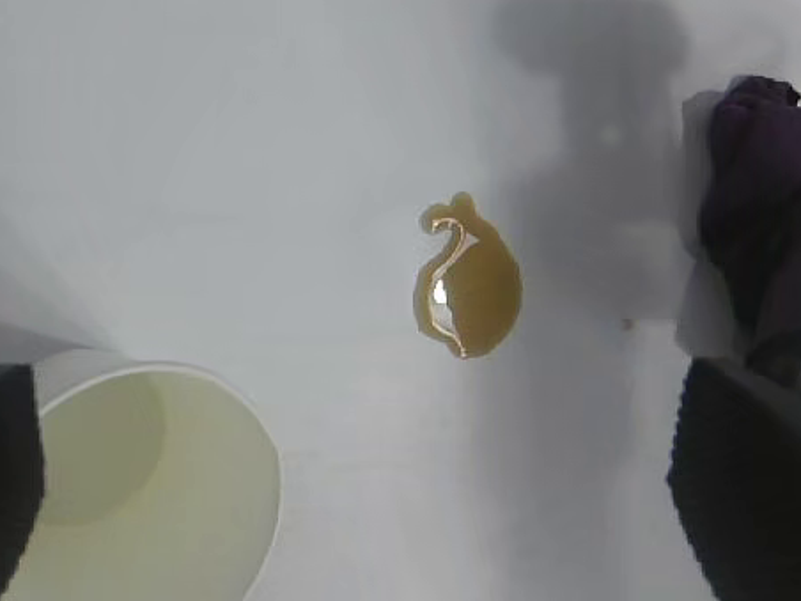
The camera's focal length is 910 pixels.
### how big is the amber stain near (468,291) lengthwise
About 5.9 cm.

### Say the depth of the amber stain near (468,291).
Looks like 33.1 cm.

